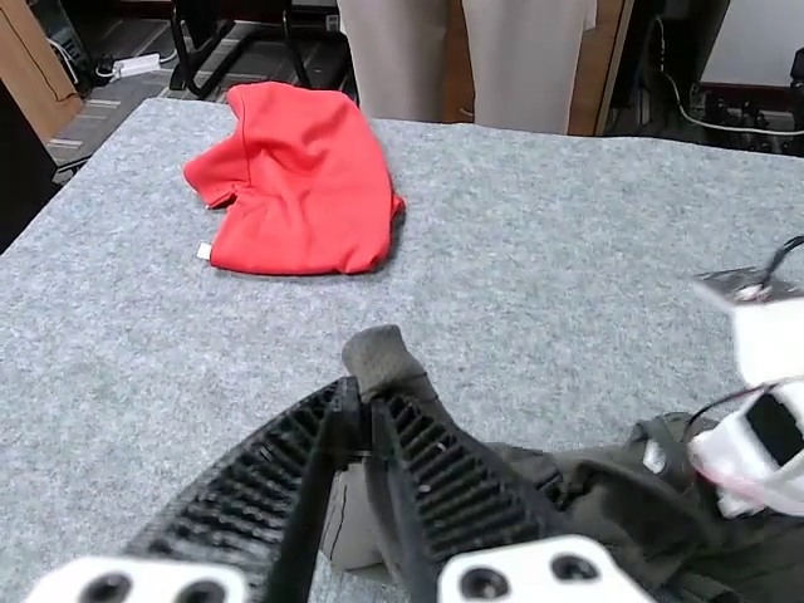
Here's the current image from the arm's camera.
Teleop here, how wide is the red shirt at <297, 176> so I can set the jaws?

approx. 23 centimetres

